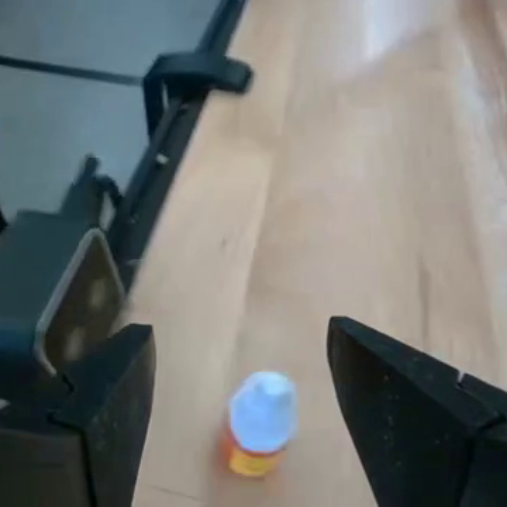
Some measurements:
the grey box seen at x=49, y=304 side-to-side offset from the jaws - 2 inches left.
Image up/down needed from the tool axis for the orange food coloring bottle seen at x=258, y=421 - Down.
